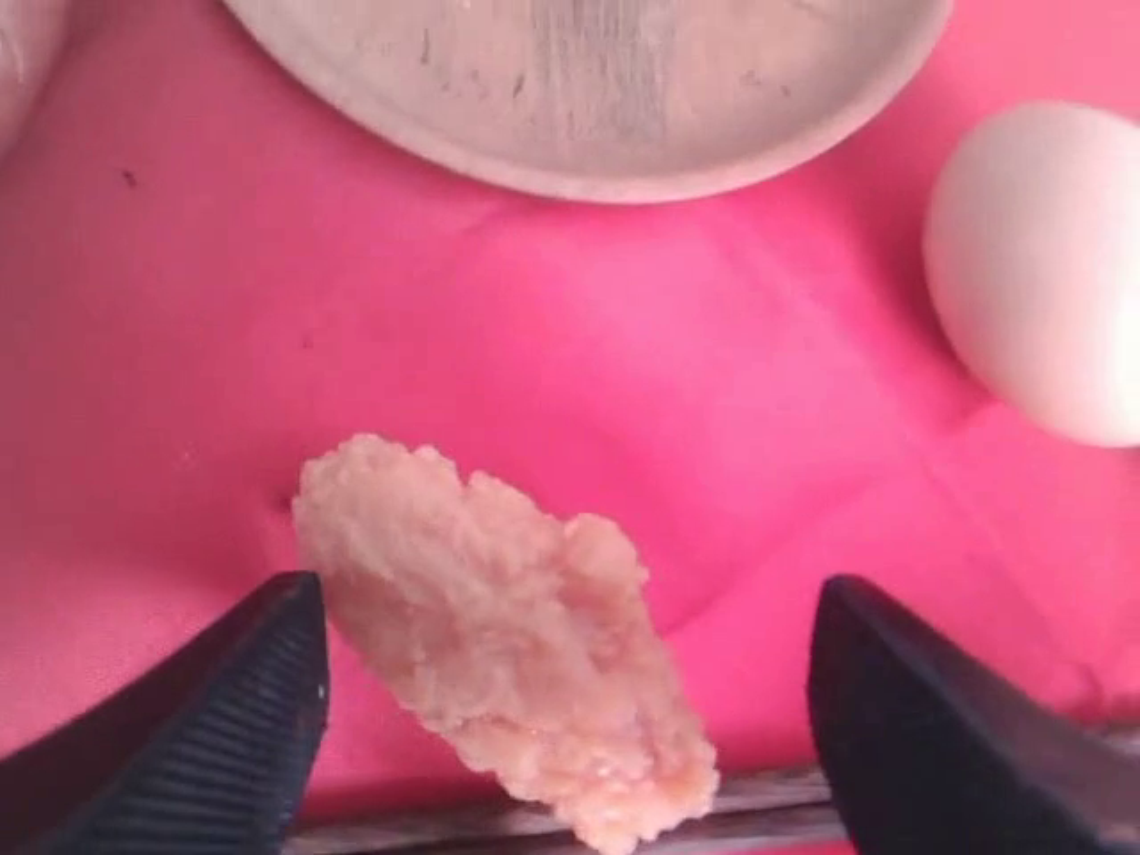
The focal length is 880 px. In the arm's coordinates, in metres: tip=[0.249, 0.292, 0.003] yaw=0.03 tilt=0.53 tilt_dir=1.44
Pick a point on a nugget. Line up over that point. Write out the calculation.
Nugget: pixel (501, 643)
Going straight down, the gripper lands at: (578, 638)
Offset right in the picture ≈ -0.010 m
Offset up in the picture ≈ 0.000 m
Picture right, in the arm's axes = (cos(yaw), sin(yaw)) = (cos(0.03), sin(0.03)) = (1.000, 0.030)
Picture up, in the arm's axes = (-sin(yaw), cos(yaw)) = (-0.030, 1.000)
Move = offset right * picture right + offset up * picture up = -0.010 * (1.000, 0.030) + 0.000 * (-0.030, 1.000) = (-0.010, 0.000) m
Target = tip + move = (0.249, 0.292) + (-0.010, 0.000) = (0.239, 0.292) m
Length of the move = sqrt((-0.010)^2 + 0.000^2) = 0.010 m
Lined up to begin with (within 0.02 m)? 0.010 < 0.02, so yes
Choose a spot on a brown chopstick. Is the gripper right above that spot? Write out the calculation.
Brown chopstick: pixel (407, 825)
Going straight down, the gripper lands at: (578, 638)
Offset right in the picture ≈ -0.022 m
Offset up in the picture ≈ -0.027 m
Picture right, in the arm's axes = (cos(yaw), sin(yaw)) = (cos(0.03), sin(0.03)) = (1.000, 0.030)
Picture up, in the arm's axes = (-sin(yaw), cos(yaw)) = (-0.030, 1.000)
Move = offset right * picture right + offset up * picture up = -0.022 * (1.000, 0.030) + (-0.027) * (-0.030, 1.000) = (-0.021, -0.028) m
Target = tip + move = (0.249, 0.292) + (-0.021, -0.028) = (0.228, 0.264) m
Length of the move = sqrt((-0.021)^2 + (-0.028)^2) = 0.035 m
Lined up (within 0.02 m)? 0.035 >= 0.02, so no
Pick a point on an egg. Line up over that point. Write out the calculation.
Egg: pixel (1042, 268)
Going straight down, the gripper lands at: (578, 638)
Offset right in the picture ≈ 0.070 m
Offset up in the picture ≈ 0.056 m
Picture right, in the arm's axes = (cos(yaw), sin(yaw)) = (cos(0.03), sin(0.03)) = (1.000, 0.030)
Picture up, in the arm's axes = (-sin(yaw), cos(yaw)) = (-0.030, 1.000)
Move = offset right * picture right + offset up * picture up = 0.070 * (1.000, 0.030) + 0.056 * (-0.030, 1.000) = (0.068, 0.058) m
Target = tip + move = (0.249, 0.292) + (0.068, 0.058) = (0.317, 0.350) m
Length of the move = sqrt(0.068^2 + 0.058^2) = 0.089 m
Lined up to begin with (within 0.02 m)? 0.089 >= 0.02, so no
